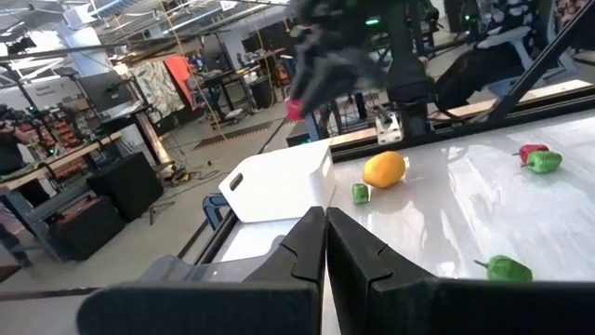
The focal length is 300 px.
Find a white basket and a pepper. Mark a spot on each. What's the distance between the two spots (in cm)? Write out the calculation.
White basket: pixel (294, 185), depth ≈ 48.5 cm
Pepper: pixel (544, 161), depth ≈ 40.9 cm
Offset across the image ≈ 34.6 cm
Depth offset = 48.5 - 40.9 = 7.6 cm
Total distance = sqrt(offset across the image^2 + depth offset^2) = sqrt(34.6^2 + 7.6^2) = 35.4 cm
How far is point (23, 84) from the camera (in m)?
3.223
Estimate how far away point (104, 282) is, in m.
2.248
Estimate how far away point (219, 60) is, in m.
4.896
